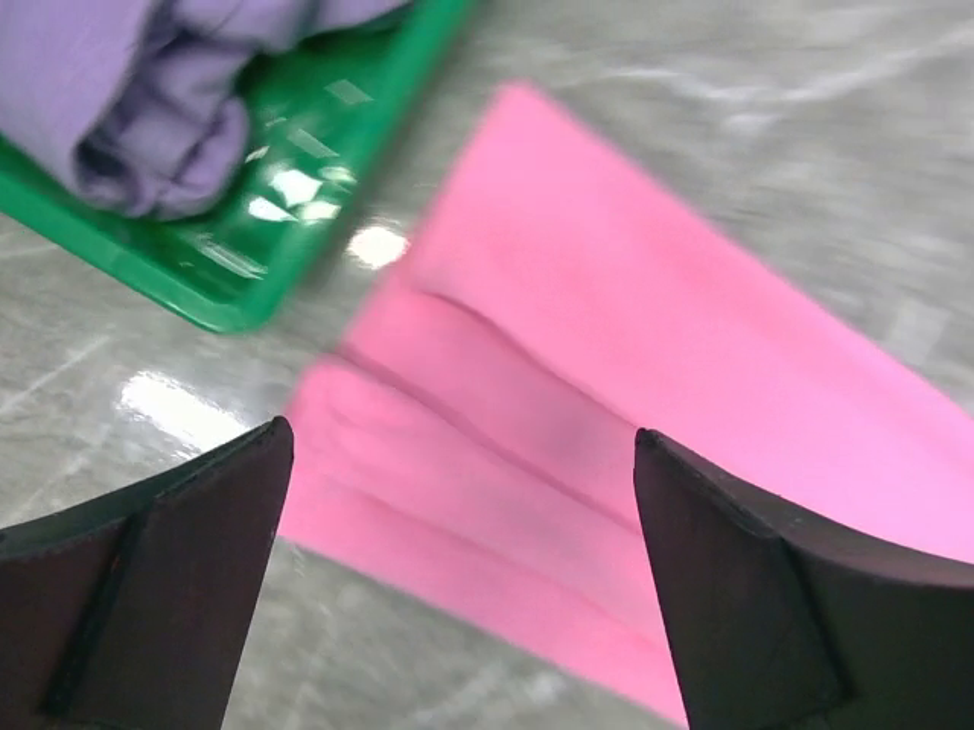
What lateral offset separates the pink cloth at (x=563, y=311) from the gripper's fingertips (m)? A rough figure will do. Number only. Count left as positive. -0.04
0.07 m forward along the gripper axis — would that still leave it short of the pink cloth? Yes.
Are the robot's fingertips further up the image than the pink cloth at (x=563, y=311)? No.
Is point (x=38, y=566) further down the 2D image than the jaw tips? Yes.
